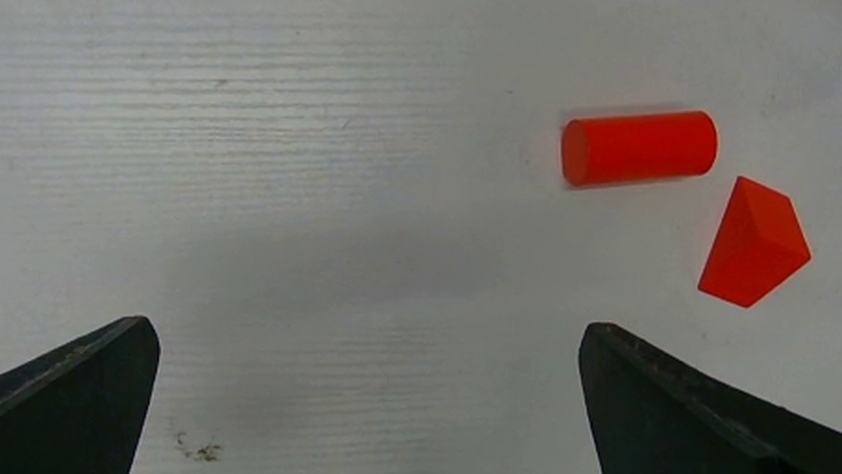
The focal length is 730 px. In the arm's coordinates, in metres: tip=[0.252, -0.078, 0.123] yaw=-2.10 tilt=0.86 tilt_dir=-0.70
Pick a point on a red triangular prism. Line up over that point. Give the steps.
Red triangular prism: pixel (754, 245)
Going straight down, the gripper lands at: (316, 288)
Error right in the picture: about 0.157 m
Error up in the picture: about 0.017 m
Picture right, in the arm's axes = (cos(yaw), sin(yaw)) = (cos(-2.10), sin(-2.10)) = (-0.505, -0.863)
Picture up, in the arm's axes = (-sin(yaw), cos(yaw)) = (0.863, -0.505)
Move = error right * picture right + error up * picture up = 0.157 * (-0.505, -0.863) + 0.017 * (0.863, -0.505) = (-0.065, -0.144) m
New position = tip + move = (0.252, -0.078) + (-0.065, -0.144) = (0.187, -0.222) m
Distance to move = sqrt((-0.065)^2 + (-0.144)^2) = 0.158 m
Lined up already (within 0.02 m)? 0.158 >= 0.02, so no
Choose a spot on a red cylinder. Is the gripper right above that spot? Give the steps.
Red cylinder: pixel (641, 149)
Going straight down, the gripper lands at: (316, 288)
Error right in the picture: about 0.110 m
Error up in the picture: about 0.050 m
Picture right, in the arm's axes = (cos(yaw), sin(yaw)) = (cos(-2.10), sin(-2.10)) = (-0.505, -0.863)
Picture up, in the arm's axes = (-sin(yaw), cos(yaw)) = (0.863, -0.505)
Move = error right * picture right + error up * picture up = 0.110 * (-0.505, -0.863) + 0.050 * (0.863, -0.505) = (-0.012, -0.120) m
New position = tip + move = (0.252, -0.078) + (-0.012, -0.120) = (0.240, -0.198) m
Distance to move = sqrt((-0.012)^2 + (-0.120)^2) = 0.121 m
Lined up (within 0.02 m)? 0.121 >= 0.02, so no
